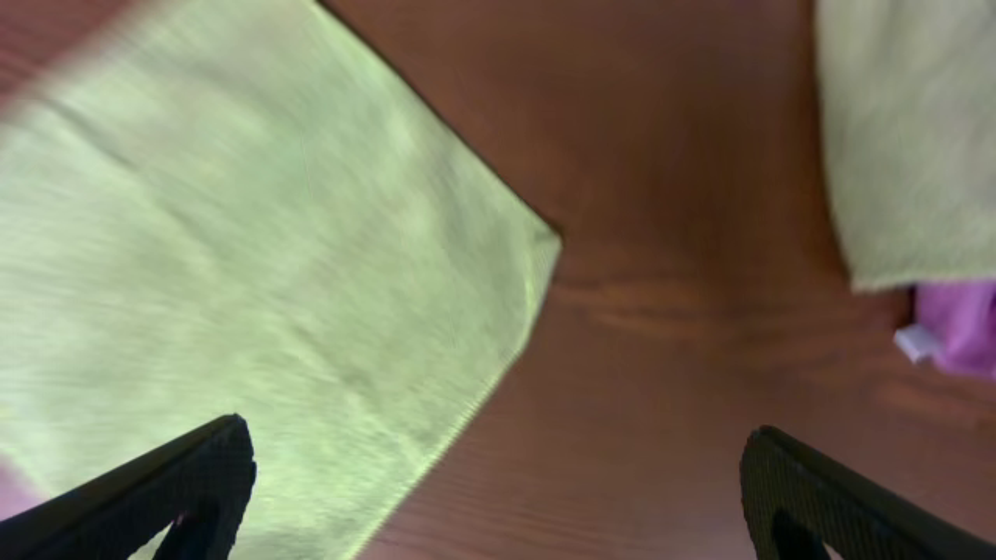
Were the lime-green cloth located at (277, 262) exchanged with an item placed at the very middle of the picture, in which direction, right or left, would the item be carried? left
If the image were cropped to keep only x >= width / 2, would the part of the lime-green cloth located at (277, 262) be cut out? yes
